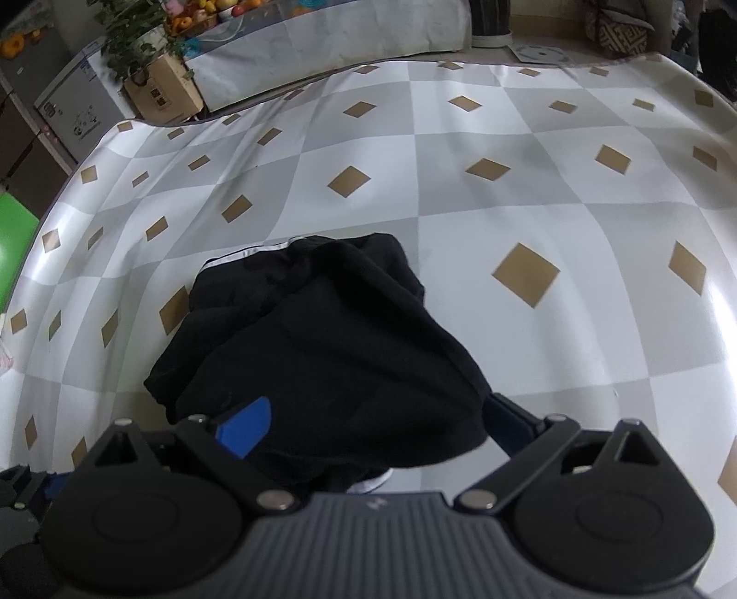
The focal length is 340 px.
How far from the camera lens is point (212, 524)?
0.046 metres

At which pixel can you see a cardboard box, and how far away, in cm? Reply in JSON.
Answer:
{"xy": [161, 92], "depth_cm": 106.6}

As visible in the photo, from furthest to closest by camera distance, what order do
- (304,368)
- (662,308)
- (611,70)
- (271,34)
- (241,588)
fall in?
(271,34)
(611,70)
(662,308)
(304,368)
(241,588)

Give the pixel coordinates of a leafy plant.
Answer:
(134, 36)

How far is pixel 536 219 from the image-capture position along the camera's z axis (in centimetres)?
28.5

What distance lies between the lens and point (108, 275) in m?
0.433

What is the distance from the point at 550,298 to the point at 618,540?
22.6 centimetres

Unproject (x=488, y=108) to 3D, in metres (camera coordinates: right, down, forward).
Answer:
(0.178, -0.335, 0.459)

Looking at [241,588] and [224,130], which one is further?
[224,130]

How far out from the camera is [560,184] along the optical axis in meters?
0.326

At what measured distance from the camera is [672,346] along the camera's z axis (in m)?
0.194

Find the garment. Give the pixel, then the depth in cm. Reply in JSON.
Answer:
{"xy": [332, 349], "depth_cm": 17.7}

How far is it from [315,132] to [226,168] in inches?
7.14

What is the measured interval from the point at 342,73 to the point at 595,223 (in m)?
0.606

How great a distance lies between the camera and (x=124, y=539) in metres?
0.036

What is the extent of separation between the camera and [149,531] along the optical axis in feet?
0.132

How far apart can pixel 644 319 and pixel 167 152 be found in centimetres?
91.3

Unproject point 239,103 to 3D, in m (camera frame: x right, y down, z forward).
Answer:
(-0.635, -0.976, 1.263)

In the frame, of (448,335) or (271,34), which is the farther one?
(271,34)

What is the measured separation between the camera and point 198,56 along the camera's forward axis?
1.036 meters
